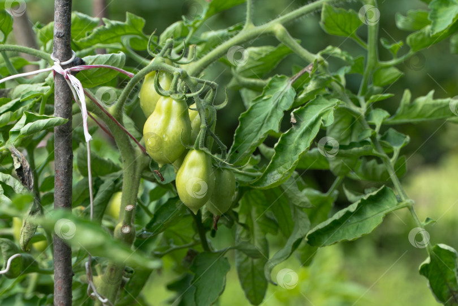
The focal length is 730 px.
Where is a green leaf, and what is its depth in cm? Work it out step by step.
Position in the image: (94, 239)
Opposite edges: (42, 217), (157, 267)
Apparent span = √((157 − 42)² + (267 − 217)²) = 125 px
Actual span ≈ 7.7 cm
Distance = focal length × actual span / apparent span = 730 × 7.7 / 125 = 45.0 cm
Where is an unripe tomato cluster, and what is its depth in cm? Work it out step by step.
Position in the image: (173, 152)
Opposite edges: (144, 80), (220, 214)
Apparent span = √((220 − 144)² + (214 − 80)²) = 154 px
Actual span ≈ 12.7 cm
Distance = focal length × actual span / apparent span = 730 × 12.7 / 154 = 60.2 cm
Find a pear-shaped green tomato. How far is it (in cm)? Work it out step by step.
Position in the image: (167, 131)
Opposite edges: (159, 166), (173, 100)
Apparent span = √((173 − 159)² + (166 − 100)²) = 67 px
Actual span ≈ 5.6 cm
Distance = focal length × actual span / apparent span = 730 × 5.6 / 67 = 61.0 cm
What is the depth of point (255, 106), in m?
0.675
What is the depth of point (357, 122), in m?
0.731
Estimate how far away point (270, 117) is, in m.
0.664
